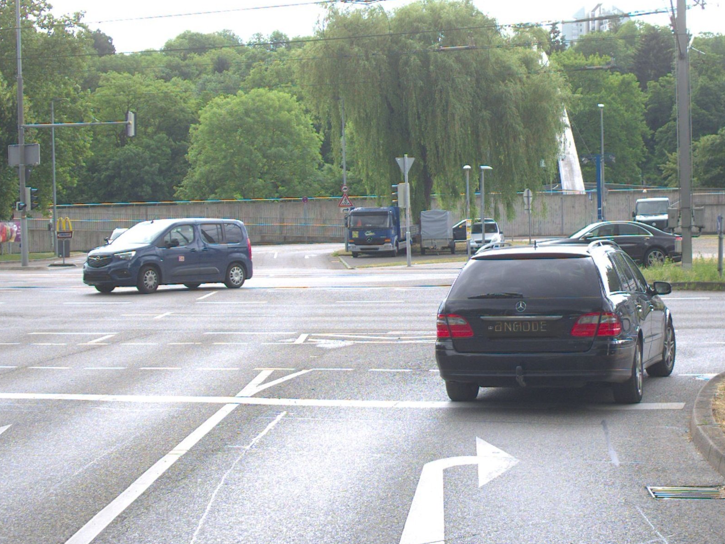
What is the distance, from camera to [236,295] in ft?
116

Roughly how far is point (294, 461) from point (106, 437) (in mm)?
1973

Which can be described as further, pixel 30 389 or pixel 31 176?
pixel 31 176

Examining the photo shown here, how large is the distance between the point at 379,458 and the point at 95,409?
417 centimetres

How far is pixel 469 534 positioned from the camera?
8.38 m

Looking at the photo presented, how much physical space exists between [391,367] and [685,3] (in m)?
20.4

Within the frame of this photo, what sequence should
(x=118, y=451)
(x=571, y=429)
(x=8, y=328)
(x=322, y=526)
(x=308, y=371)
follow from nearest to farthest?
(x=322, y=526) < (x=118, y=451) < (x=571, y=429) < (x=308, y=371) < (x=8, y=328)

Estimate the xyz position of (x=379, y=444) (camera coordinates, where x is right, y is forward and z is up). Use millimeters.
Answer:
(131, 12006, -1307)

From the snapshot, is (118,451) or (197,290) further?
(197,290)

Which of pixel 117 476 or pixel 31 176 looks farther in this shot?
pixel 31 176

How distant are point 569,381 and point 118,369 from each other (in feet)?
23.7

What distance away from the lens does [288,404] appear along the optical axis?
14927 millimetres

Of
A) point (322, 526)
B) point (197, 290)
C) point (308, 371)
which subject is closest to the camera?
point (322, 526)

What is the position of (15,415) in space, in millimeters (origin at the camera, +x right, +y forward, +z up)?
(-3057, 13907, -1255)

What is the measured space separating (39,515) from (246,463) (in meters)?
2.41

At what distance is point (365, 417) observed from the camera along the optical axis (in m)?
13.8

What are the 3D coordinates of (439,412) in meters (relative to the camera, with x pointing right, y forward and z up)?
(0.70, 14.21, -1.26)

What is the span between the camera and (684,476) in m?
10.4

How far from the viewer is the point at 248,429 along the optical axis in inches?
507

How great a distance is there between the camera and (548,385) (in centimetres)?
1343

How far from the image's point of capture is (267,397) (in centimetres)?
1543

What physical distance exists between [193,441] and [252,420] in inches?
58.1

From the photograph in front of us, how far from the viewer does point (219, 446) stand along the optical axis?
12.0 meters
